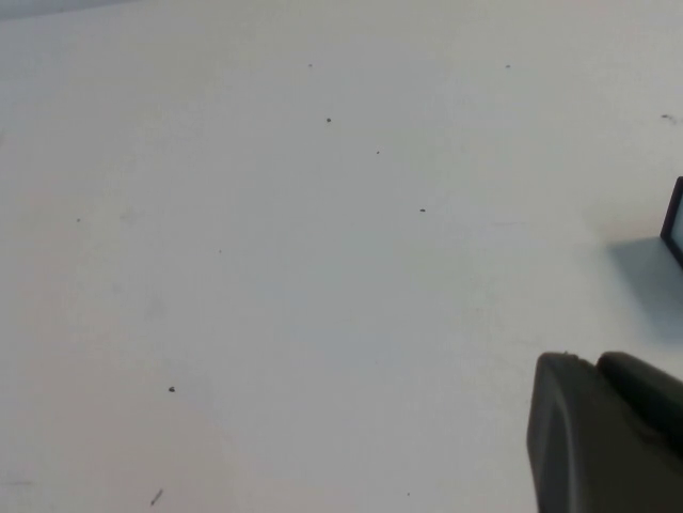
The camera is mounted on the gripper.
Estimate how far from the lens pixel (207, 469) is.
Close to 244 millimeters.

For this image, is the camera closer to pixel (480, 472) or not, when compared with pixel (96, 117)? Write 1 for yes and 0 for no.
1

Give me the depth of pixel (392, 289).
About 310 millimeters from the camera.

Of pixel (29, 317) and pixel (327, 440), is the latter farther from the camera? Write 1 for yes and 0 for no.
0

